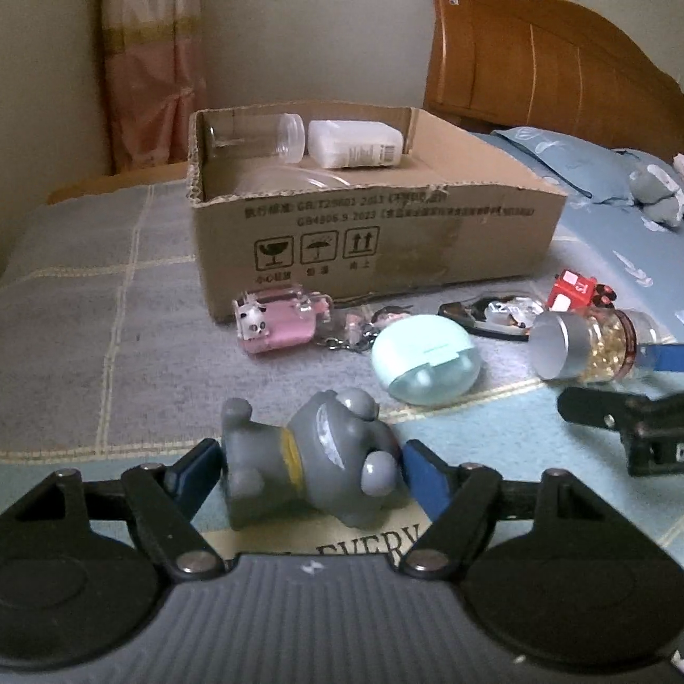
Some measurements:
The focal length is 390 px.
**Question:** What's the actual width across the pink toy seen at <273, 319>, in millimeters?
**Answer:** 31

**Question:** Before I go further, how long is the pink toy seen at <273, 319>, in millimeters?
**Answer:** 50

**Question:** what depth is the pink toy seen at <273, 319> at
Answer in millimeters.
**Answer:** 199

**Question:** I'd like to know the distance between the shallow brown cardboard box seen at <461, 212> and the red toy vehicle seen at <574, 290>. Answer in millimeters.
**Answer:** 105

